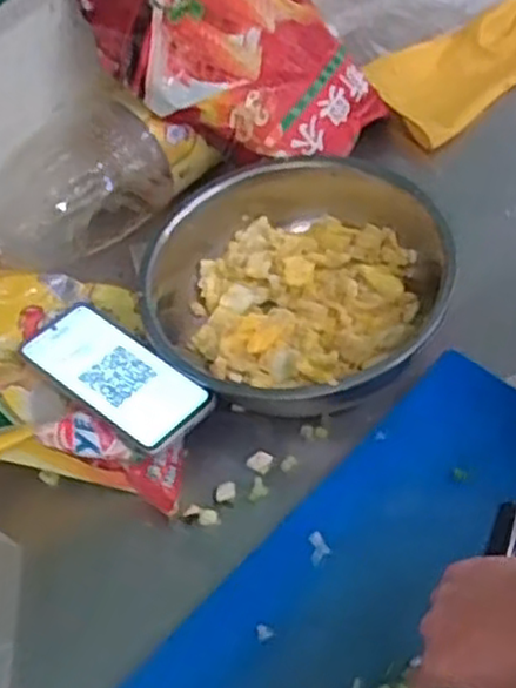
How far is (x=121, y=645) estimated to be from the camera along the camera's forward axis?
0.631m

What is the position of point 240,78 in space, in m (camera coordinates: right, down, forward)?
(-0.014, -0.239, 0.794)

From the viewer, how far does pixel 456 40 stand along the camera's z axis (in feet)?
3.019

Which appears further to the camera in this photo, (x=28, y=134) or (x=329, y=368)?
(x=28, y=134)

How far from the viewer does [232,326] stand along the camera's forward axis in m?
0.752

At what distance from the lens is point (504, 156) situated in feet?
2.859

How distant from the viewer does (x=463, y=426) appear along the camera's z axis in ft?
2.169

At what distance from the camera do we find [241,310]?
31.22 inches

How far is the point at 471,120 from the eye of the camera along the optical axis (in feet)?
2.929

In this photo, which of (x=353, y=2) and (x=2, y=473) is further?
(x=353, y=2)

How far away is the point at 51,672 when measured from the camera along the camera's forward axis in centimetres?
62.5

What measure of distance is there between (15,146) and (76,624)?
1.442 ft

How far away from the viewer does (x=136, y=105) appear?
0.796 m

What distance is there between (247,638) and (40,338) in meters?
0.313

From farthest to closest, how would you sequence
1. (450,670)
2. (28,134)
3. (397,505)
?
(28,134) → (397,505) → (450,670)

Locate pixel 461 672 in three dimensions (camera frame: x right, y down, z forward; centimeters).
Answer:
(11.2, 18.1, 45.2)

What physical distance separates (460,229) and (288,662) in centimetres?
44.7

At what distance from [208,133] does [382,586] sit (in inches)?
17.59

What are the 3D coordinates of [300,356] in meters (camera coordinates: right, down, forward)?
(0.037, 0.011, 0.740)

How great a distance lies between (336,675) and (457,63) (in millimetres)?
652

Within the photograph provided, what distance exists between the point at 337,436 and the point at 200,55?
1.177ft

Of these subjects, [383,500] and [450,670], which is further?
[383,500]

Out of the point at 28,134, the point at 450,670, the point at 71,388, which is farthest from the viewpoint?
the point at 28,134
